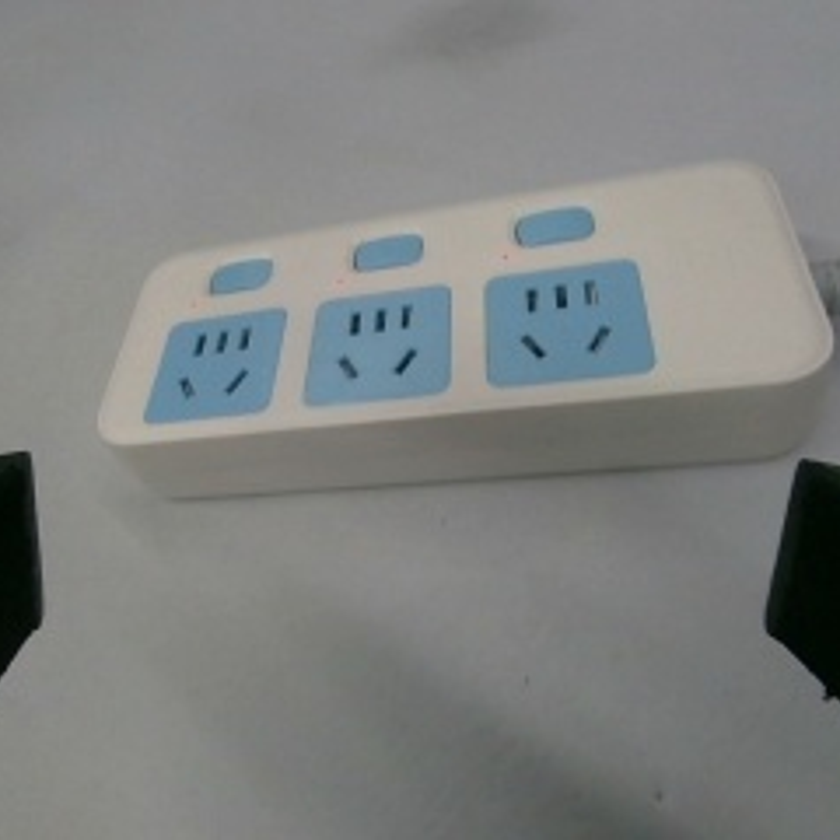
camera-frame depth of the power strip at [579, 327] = 0.165 m
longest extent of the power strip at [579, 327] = 0.165 m
